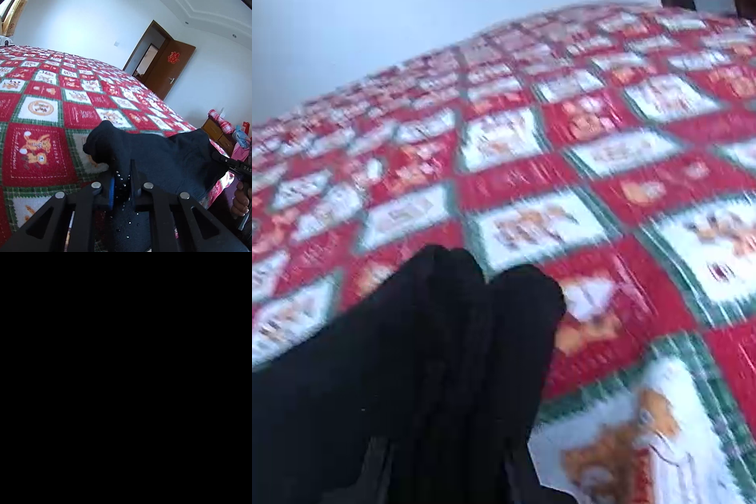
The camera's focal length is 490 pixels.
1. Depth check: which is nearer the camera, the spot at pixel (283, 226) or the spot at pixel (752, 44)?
The spot at pixel (283, 226), it seems.
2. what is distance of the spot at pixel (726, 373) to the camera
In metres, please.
Estimated at 0.166 m.
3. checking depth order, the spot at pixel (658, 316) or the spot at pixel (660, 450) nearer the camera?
Pretty sure it's the spot at pixel (660, 450).
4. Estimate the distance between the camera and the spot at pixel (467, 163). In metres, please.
It's 0.468 m away.
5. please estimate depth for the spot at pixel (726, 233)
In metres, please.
0.235 m.
